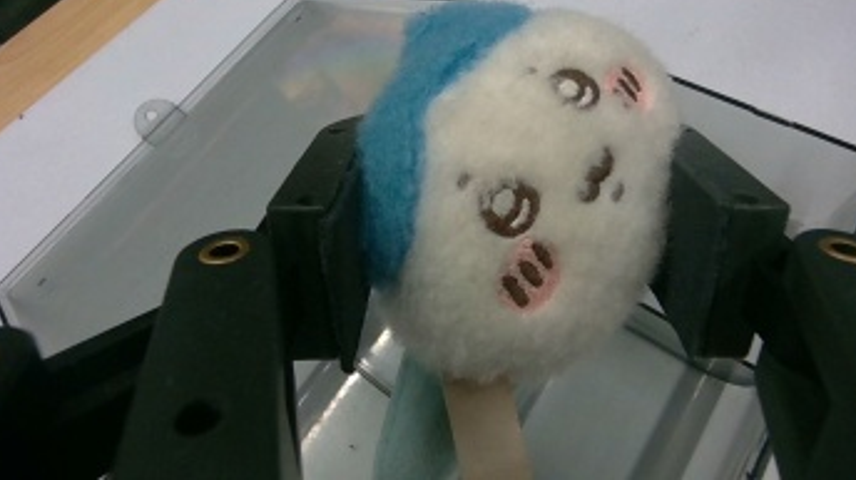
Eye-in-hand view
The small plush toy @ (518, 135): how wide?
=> Roughly 46 mm
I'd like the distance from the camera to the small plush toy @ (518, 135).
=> Roughly 72 mm
